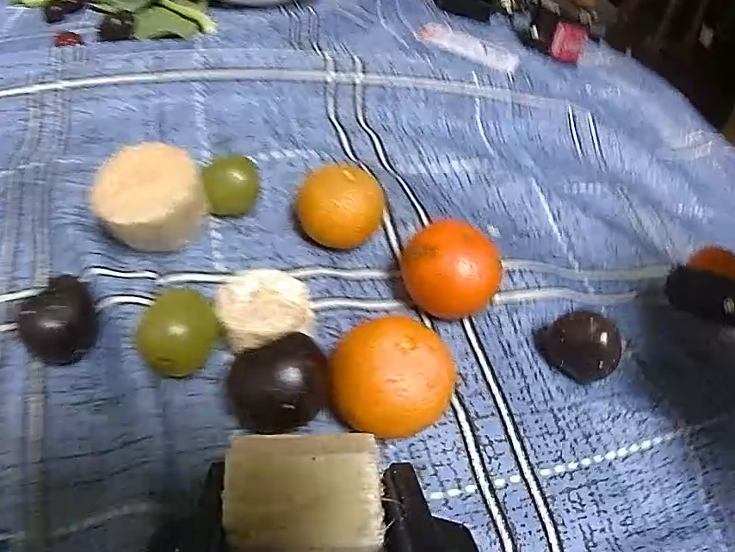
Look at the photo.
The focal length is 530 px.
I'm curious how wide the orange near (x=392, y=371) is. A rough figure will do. 3 centimetres
